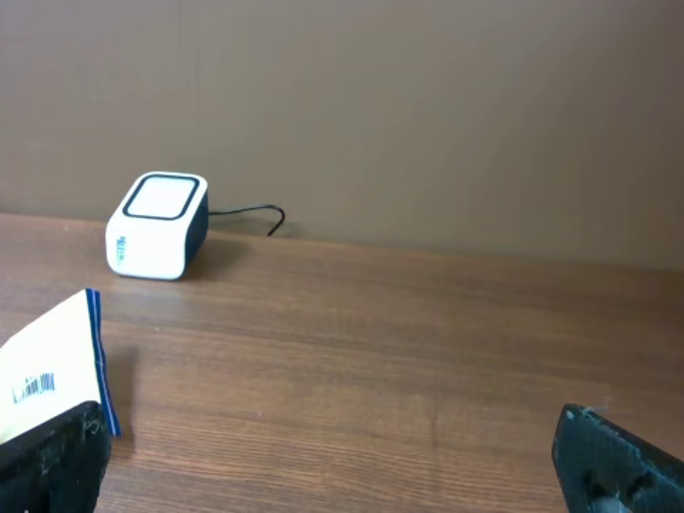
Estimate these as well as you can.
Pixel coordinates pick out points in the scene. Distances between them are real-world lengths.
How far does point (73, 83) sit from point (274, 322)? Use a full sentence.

As the crow flies, point (274, 322) to point (73, 83) is 416 millimetres.

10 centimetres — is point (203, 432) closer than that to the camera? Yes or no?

no

